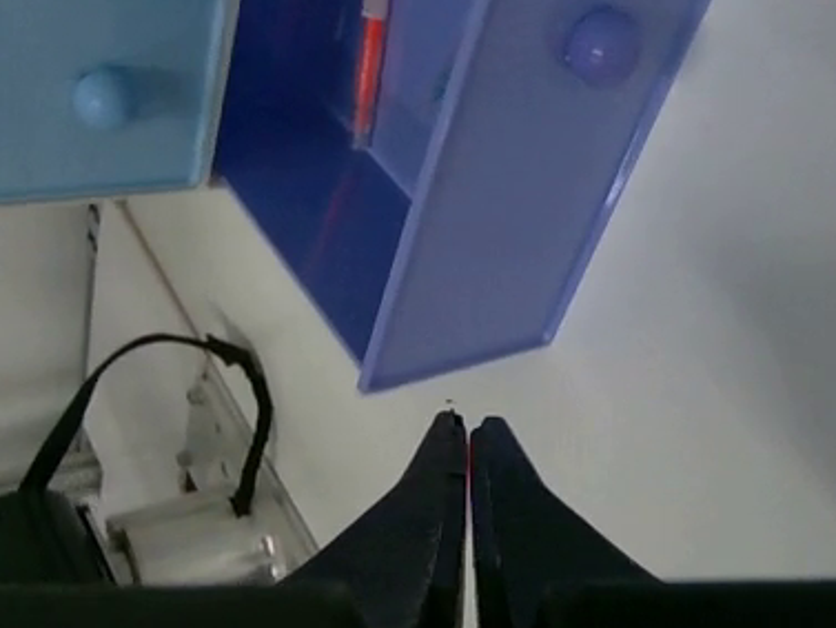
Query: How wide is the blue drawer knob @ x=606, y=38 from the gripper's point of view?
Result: about 0.7 inches
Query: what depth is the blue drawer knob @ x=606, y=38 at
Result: about 8.3 inches
